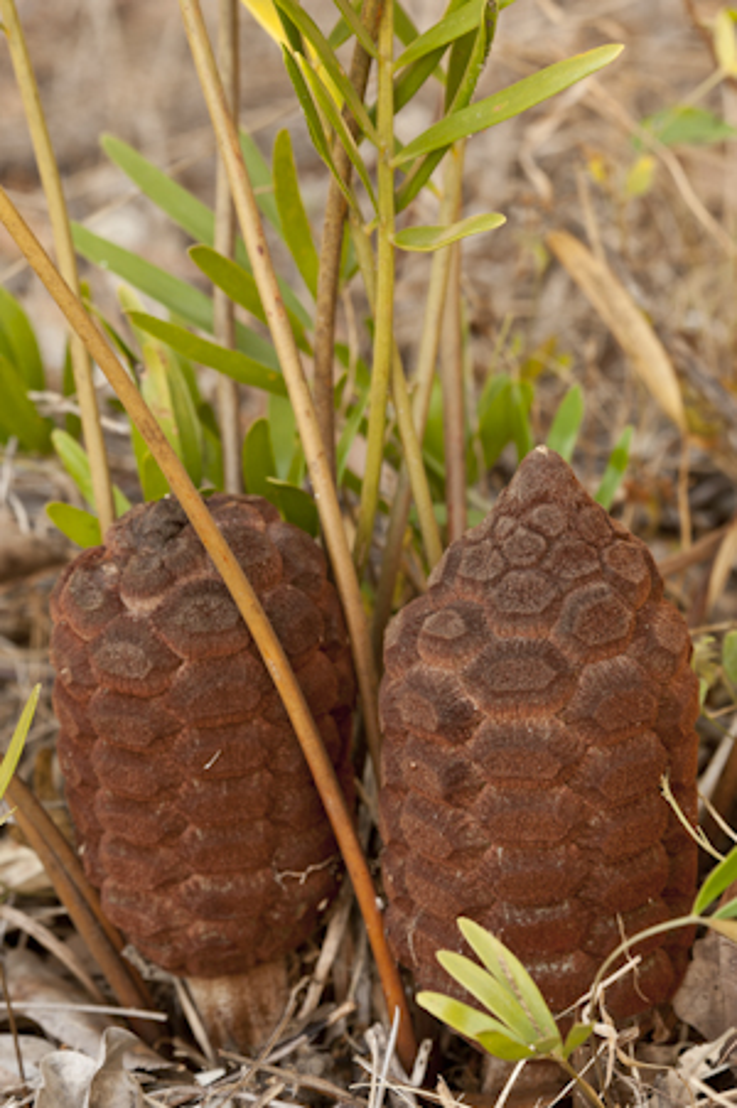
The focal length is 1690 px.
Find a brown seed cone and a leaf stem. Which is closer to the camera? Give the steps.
Brown seed cone: pixel (539, 748), depth ≈ 38.2 cm
Leaf stem: pixel (421, 394), depth ≈ 45.9 cm
Comparison: 38.2 < 45.9
Closer: brown seed cone
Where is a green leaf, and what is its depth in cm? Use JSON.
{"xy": [507, 101], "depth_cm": 38.5}
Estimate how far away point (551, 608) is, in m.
0.384
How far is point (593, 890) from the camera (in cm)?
39.7
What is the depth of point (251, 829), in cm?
42.2
